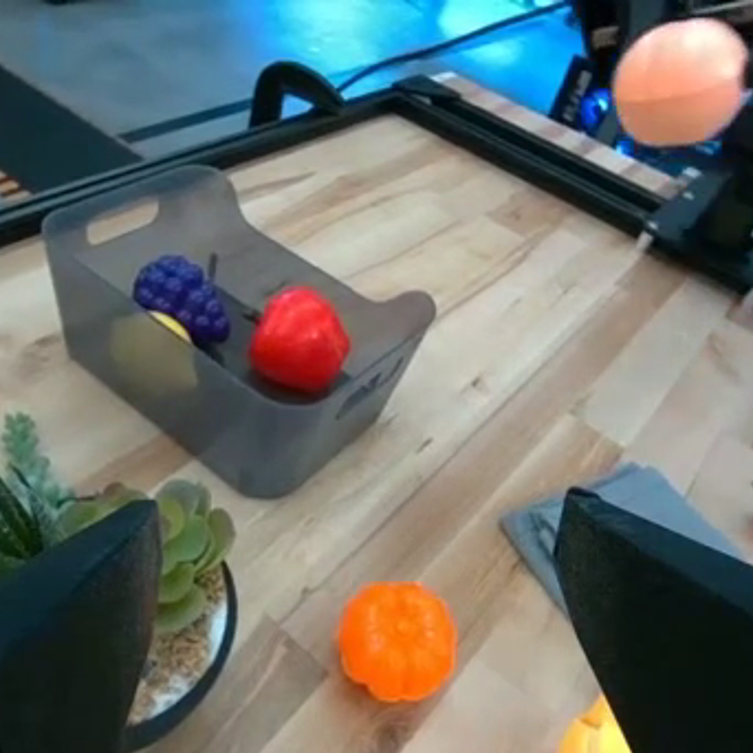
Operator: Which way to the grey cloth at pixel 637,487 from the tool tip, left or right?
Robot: right
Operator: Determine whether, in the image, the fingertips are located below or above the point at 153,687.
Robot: above
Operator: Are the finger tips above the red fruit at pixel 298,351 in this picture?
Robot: no
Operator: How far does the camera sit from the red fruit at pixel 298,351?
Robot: roughly 16.2 in
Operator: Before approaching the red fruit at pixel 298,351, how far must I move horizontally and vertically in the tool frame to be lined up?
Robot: left: 0.2 in / down: 2.3 in
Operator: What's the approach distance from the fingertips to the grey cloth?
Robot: roughly 11.1 in
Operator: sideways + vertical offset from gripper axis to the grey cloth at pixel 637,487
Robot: right: 7.7 in / down: 5.3 in
